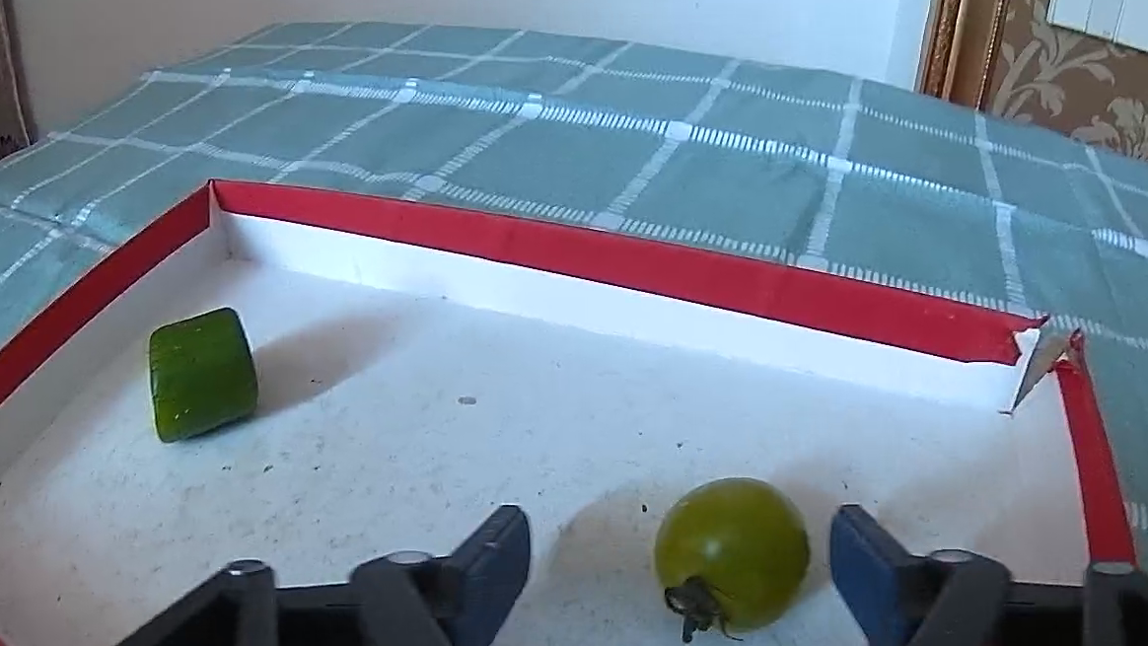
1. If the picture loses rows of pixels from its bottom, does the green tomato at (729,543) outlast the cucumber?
no
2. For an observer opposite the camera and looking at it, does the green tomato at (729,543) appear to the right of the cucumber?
no
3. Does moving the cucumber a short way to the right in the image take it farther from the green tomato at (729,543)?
no
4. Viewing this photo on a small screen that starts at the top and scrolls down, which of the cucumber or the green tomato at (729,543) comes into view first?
the cucumber
